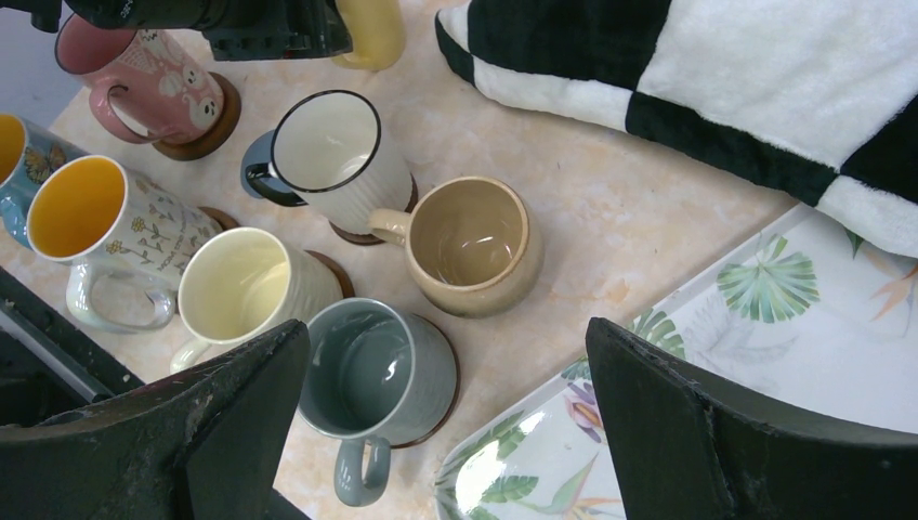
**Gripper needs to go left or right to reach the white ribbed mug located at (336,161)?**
Left

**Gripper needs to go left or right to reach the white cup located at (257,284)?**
Left

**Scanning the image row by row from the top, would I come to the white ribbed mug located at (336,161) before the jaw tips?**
Yes

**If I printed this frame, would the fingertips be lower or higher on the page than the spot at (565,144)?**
Lower

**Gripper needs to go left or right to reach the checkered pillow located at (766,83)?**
Right

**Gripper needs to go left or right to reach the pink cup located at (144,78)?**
Left

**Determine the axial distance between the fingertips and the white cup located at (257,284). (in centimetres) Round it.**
17 cm

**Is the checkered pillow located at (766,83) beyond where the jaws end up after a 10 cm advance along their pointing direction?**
Yes

